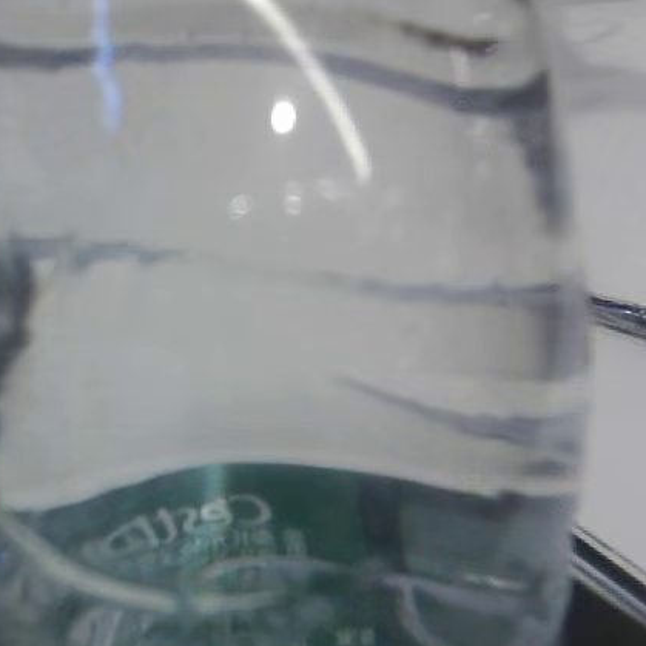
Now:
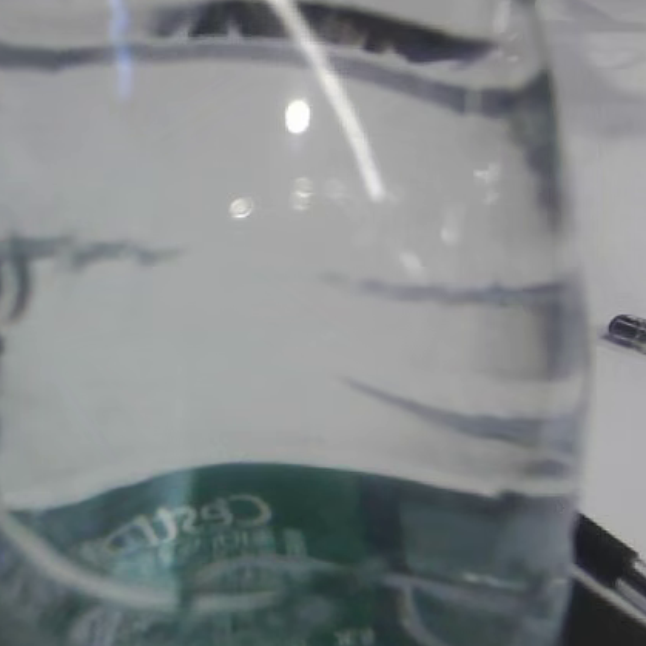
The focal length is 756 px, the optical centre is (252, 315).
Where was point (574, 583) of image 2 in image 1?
on the gripper
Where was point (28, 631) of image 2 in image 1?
on the gripper
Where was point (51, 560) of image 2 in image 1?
on the gripper
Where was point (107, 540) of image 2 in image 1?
on the gripper
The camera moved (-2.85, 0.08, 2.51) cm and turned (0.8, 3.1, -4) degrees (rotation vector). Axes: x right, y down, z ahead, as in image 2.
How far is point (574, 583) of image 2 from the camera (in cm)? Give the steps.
Same point in image 1: it moves with the camera, so can't triangulate
Estimated depth ≈ 8.3 cm
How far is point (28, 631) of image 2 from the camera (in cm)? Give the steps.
Same point in image 1: it moves with the camera, so can't triangulate
Estimated depth ≈ 7.7 cm
